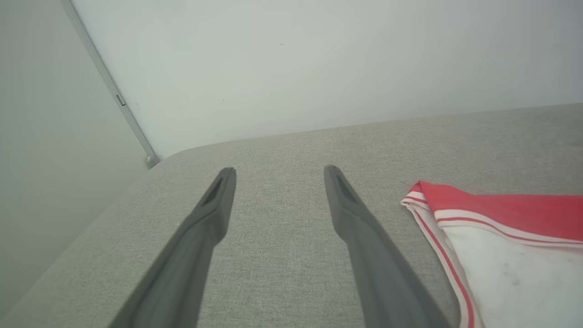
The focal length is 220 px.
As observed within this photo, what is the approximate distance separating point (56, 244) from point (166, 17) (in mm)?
648

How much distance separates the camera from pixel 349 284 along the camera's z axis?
186 mm

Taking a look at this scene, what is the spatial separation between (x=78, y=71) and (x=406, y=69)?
2.969 feet

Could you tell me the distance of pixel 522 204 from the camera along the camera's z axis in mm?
206

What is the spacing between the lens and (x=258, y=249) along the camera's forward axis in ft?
0.759

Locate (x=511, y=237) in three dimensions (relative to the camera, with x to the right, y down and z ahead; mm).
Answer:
(186, 70, 180)

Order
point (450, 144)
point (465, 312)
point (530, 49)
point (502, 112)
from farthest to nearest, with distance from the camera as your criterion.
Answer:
point (530, 49)
point (502, 112)
point (450, 144)
point (465, 312)

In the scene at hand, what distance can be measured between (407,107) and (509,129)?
0.305 m

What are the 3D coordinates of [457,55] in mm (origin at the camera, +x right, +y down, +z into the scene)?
(405, -247, 534)

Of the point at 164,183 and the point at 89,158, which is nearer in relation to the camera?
the point at 164,183

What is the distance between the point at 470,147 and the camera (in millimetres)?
306

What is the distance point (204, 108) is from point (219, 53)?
0.183m

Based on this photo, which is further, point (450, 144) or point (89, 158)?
point (89, 158)

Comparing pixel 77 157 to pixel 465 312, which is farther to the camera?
pixel 77 157

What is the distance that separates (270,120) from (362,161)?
0.431 m

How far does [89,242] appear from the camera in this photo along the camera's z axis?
305mm

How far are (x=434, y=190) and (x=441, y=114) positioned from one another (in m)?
0.495

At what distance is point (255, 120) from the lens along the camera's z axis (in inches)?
27.99

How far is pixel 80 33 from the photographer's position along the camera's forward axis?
0.610 m

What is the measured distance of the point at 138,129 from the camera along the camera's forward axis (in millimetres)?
788

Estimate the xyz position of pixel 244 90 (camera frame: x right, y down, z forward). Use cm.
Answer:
(-14.3, -19.5, 66.5)

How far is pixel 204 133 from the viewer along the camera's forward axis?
770 mm

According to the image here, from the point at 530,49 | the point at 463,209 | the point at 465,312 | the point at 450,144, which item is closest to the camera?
the point at 465,312
